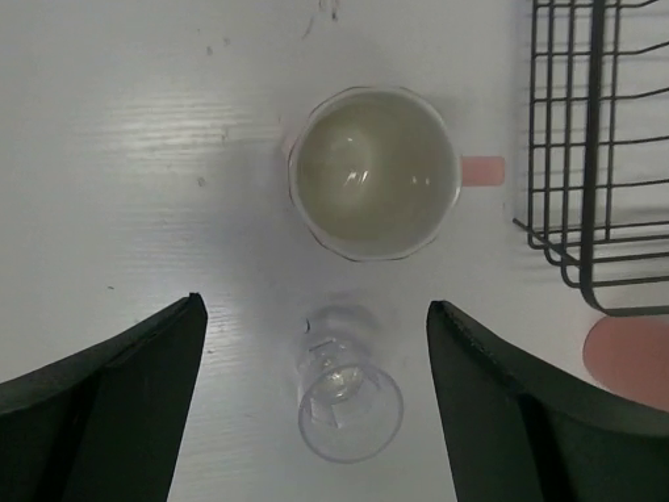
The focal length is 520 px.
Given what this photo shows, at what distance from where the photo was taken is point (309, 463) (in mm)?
381

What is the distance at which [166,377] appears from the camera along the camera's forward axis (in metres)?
0.12

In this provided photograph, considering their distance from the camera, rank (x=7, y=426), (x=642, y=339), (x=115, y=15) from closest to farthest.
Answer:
1. (x=7, y=426)
2. (x=115, y=15)
3. (x=642, y=339)

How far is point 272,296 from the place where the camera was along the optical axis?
1.159 feet

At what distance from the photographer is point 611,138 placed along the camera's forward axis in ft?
1.24

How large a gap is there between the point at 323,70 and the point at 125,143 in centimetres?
13.4

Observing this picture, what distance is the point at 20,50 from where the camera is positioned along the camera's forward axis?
297 millimetres

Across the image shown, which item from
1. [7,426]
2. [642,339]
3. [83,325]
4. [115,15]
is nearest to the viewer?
[7,426]

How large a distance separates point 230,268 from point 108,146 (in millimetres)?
108

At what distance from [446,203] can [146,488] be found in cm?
18.5

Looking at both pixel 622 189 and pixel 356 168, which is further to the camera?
pixel 622 189

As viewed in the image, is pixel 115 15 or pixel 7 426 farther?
pixel 115 15

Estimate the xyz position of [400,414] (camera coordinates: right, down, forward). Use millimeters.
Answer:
(49, 123, 386)

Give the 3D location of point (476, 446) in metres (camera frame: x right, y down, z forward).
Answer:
(0.028, 0.038, 0.100)

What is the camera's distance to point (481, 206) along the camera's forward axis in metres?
0.37

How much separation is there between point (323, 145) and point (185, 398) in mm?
234

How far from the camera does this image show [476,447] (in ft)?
0.33

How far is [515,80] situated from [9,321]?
37.2 cm

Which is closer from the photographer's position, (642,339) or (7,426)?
(7,426)

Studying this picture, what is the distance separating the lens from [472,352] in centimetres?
10.3

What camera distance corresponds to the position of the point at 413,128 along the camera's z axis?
26.1 centimetres

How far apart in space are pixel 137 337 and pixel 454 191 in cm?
17.6

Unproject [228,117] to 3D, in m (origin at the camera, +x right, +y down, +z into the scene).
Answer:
(-0.068, -0.085, 0.327)
